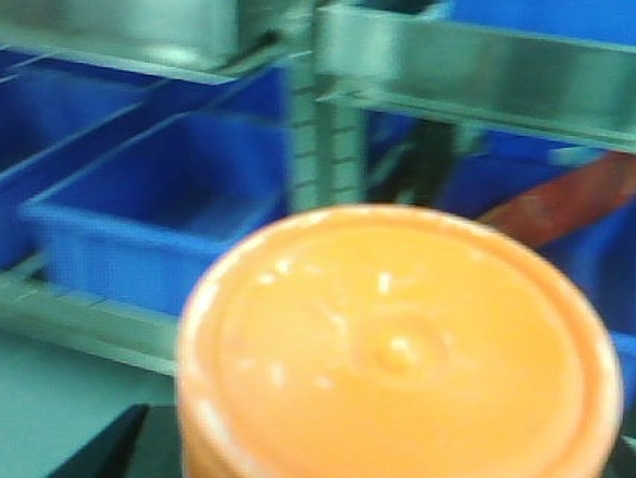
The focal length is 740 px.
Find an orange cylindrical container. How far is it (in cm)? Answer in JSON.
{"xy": [400, 384], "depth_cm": 8.2}
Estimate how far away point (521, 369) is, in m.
0.085
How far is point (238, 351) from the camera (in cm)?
8.4
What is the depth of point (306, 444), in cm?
7.7
